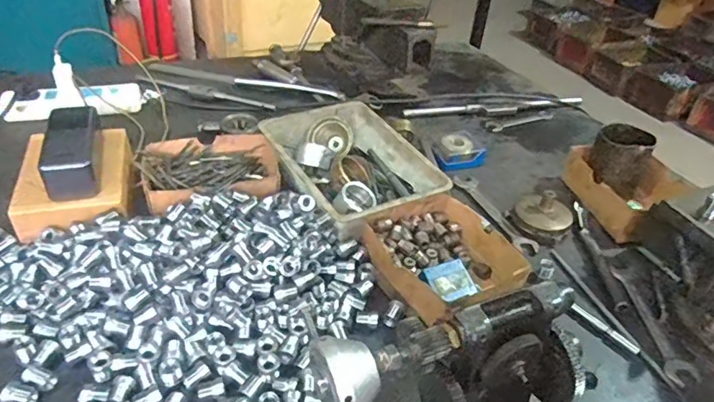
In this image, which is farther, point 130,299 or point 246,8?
point 246,8

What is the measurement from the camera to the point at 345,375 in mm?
306

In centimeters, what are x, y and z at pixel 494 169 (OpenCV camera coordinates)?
(22.3, -5.1, 84.7)

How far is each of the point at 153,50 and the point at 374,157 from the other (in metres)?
1.836

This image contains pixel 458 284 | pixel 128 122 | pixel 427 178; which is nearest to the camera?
pixel 458 284

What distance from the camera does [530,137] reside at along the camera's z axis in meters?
0.948

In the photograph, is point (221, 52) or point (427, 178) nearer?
point (427, 178)

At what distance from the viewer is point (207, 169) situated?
0.721m

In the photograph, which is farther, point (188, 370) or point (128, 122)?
point (128, 122)

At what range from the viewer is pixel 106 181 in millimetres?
633

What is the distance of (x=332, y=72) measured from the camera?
3.628 ft

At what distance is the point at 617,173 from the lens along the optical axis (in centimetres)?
74.7

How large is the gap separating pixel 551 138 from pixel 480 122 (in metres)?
0.132

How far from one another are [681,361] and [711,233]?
0.140 metres

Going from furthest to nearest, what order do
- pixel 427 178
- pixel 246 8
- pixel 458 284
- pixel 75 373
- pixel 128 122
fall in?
1. pixel 246 8
2. pixel 128 122
3. pixel 427 178
4. pixel 458 284
5. pixel 75 373

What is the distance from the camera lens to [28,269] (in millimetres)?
550

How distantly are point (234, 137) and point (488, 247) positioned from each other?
392 mm

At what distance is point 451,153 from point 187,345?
1.600 ft

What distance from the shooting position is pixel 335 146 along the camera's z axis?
812 millimetres

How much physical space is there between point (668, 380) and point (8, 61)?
7.354ft

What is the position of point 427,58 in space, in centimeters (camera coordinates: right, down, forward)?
(13.6, -27.2, 100.1)

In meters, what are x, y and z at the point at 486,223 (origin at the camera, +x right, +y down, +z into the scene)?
(0.170, 0.030, 0.687)

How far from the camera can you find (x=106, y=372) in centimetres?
47.7
